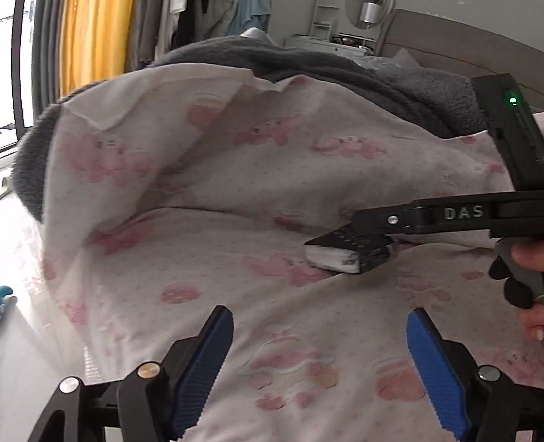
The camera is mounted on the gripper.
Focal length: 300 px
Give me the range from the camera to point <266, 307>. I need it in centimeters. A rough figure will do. Maybe 19 cm.
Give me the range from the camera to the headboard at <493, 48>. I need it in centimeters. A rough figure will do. Maybe 129 cm.
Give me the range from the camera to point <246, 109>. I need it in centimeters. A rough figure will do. Maybe 27 cm.
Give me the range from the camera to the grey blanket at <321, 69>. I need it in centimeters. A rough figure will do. Maybe 35 cm.
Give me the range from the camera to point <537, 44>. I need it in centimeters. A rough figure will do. Maybe 111 cm.
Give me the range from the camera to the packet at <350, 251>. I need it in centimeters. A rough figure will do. Maybe 22 cm.
